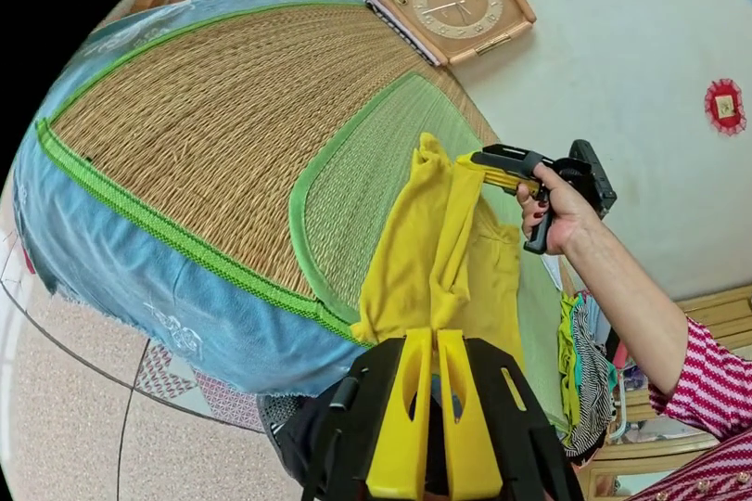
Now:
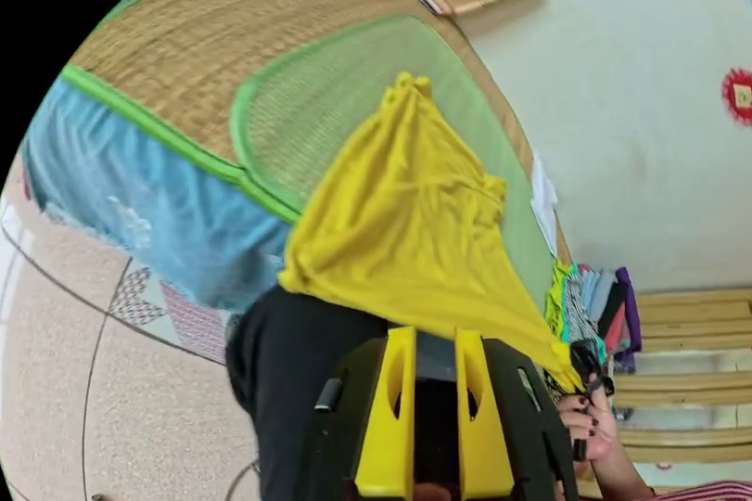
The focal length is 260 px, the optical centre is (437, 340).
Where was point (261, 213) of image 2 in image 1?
[337, 340]
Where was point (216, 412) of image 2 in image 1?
[254, 476]
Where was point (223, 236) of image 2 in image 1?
[297, 358]
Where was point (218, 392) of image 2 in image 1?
[254, 459]
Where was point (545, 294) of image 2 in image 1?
[557, 331]
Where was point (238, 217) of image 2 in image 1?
[314, 344]
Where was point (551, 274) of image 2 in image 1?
[559, 309]
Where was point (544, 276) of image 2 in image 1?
[554, 312]
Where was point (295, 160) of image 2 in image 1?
[358, 277]
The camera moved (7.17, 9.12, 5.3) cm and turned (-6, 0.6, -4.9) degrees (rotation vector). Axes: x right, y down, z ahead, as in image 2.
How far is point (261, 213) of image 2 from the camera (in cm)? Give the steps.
Same point in image 1: (337, 340)
Lens distortion: too large to triangulate
Estimated depth ≈ 20.9 cm
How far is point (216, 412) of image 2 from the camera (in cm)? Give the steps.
Same point in image 1: (254, 476)
Lens distortion: too large to triangulate
Estimated depth ≈ 64.4 cm
